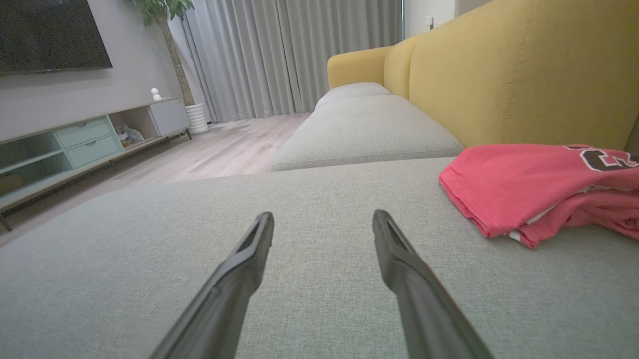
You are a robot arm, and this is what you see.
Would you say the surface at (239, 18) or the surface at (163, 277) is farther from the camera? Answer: I think the surface at (239, 18).
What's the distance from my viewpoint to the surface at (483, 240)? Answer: Around 0.24 meters.
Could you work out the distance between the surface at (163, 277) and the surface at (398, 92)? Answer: Approximately 1.79 meters.
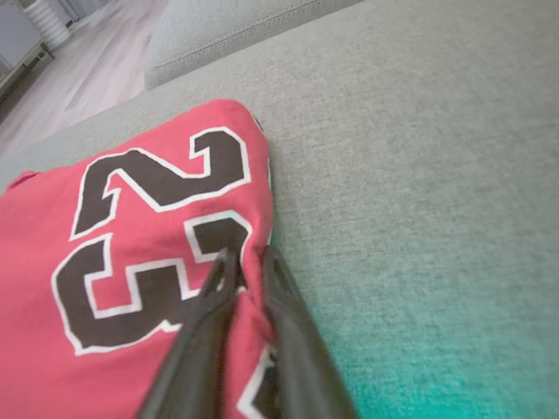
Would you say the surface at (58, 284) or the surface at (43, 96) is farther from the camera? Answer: I think the surface at (43, 96).
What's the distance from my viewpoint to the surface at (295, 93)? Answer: Around 0.17 meters.
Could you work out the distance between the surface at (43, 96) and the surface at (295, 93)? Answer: Approximately 2.34 meters.
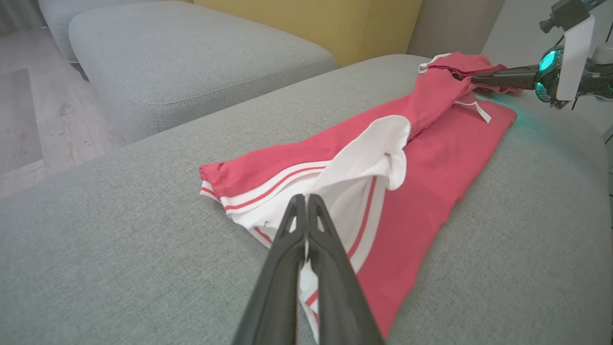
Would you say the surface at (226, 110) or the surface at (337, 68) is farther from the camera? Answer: I think the surface at (337, 68).
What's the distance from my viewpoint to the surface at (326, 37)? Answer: Around 0.74 meters.
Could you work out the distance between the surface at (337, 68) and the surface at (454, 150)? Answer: Approximately 0.53 meters.
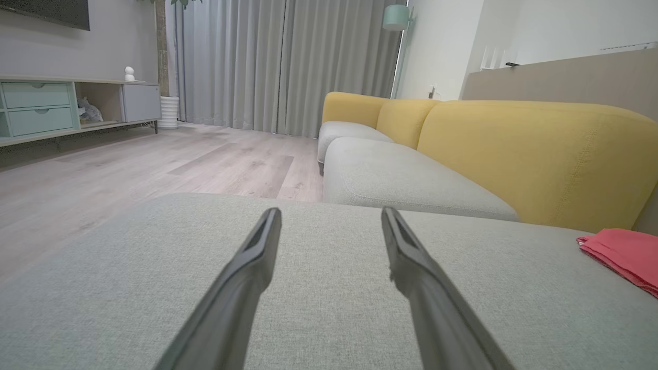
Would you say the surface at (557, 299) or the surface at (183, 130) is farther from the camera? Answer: I think the surface at (183, 130).
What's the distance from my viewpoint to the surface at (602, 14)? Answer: Around 1.13 meters.
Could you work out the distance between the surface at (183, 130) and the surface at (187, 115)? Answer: Approximately 0.69 meters.
